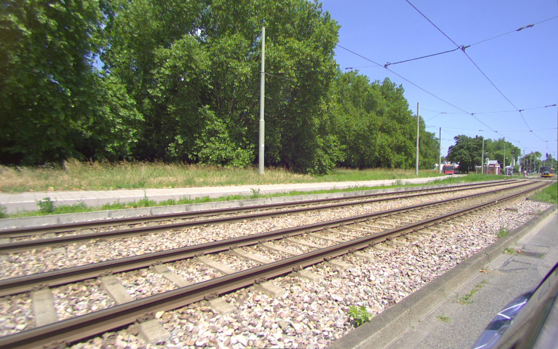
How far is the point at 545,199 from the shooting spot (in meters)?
13.5

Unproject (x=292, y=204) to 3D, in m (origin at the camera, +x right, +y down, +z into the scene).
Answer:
(0.61, 1.13, 10.30)

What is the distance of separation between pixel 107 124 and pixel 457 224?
19.6 metres

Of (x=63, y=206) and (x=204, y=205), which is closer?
(x=63, y=206)

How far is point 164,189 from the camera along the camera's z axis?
12.3 m

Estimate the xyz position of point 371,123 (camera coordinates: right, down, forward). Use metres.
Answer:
(17.63, -8.44, 52.85)

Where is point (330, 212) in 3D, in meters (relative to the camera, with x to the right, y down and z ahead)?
(1.62, 1.16, 8.49)

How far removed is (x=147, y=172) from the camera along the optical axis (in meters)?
14.4

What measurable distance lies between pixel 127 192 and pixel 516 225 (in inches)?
482

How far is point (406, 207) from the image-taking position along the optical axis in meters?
9.62

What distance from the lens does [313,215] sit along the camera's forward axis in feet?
25.8

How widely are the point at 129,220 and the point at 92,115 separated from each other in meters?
11.3

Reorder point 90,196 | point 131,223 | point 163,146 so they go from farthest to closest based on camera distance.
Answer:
point 163,146, point 90,196, point 131,223

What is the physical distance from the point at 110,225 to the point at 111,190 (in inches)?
223

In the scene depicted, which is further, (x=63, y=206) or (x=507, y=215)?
(x=507, y=215)

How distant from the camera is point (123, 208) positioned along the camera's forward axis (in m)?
7.45

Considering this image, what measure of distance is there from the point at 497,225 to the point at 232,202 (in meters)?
7.47

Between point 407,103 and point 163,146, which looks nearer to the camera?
point 163,146

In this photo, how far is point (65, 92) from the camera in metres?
13.9

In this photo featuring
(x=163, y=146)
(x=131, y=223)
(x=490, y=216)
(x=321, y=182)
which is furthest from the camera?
(x=163, y=146)

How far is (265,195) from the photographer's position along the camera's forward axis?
10.7m

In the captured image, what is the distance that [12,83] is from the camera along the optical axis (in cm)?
1155

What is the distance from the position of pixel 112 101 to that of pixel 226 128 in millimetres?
9567
